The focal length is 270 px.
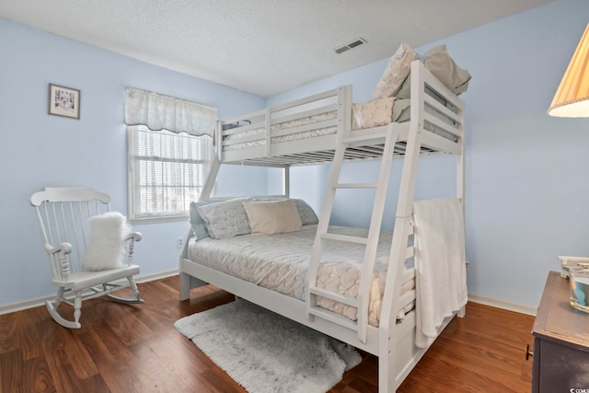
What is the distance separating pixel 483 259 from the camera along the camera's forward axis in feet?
8.29

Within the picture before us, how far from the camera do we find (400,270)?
1.35 m

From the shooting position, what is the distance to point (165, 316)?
7.70 ft

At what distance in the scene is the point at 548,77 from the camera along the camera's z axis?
2.19 metres

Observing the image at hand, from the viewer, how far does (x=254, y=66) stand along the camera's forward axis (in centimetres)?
328

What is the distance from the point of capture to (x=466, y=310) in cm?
242

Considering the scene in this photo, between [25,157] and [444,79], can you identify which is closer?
[444,79]

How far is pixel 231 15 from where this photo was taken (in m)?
2.27

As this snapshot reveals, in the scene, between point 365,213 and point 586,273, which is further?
point 365,213

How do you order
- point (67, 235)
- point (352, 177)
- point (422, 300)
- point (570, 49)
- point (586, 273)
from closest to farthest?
point (586, 273), point (422, 300), point (570, 49), point (67, 235), point (352, 177)

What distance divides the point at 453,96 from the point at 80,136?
3.39 metres

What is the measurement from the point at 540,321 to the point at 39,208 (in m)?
3.50

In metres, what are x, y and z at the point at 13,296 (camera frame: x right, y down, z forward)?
(-2.49, 0.89, 2.42)

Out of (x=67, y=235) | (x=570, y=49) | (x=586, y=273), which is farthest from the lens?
(x=67, y=235)

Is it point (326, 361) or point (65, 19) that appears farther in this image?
point (65, 19)

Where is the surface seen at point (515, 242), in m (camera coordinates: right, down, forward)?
(1.91, 0.40, 2.36)

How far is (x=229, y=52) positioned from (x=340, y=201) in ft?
7.08

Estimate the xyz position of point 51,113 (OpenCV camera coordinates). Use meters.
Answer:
(-2.28, -0.78, 2.57)

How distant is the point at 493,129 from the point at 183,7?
9.24 ft

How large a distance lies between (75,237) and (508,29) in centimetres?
439

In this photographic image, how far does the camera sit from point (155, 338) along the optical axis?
1991 millimetres

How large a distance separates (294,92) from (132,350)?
3.60 metres

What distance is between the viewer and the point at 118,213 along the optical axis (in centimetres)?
258
